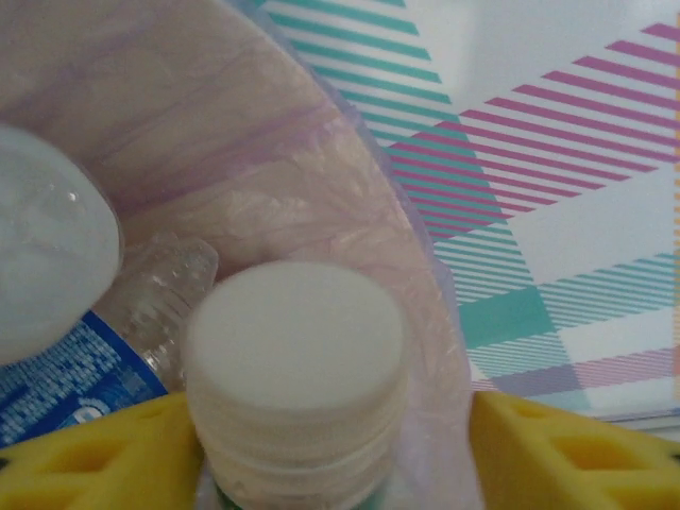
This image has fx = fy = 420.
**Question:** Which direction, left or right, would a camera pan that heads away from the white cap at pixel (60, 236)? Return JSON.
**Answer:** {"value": "right"}

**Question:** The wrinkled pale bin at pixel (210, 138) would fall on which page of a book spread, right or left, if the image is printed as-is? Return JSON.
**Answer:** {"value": "left"}

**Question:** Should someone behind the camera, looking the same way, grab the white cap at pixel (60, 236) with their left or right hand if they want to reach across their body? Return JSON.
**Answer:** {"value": "right"}

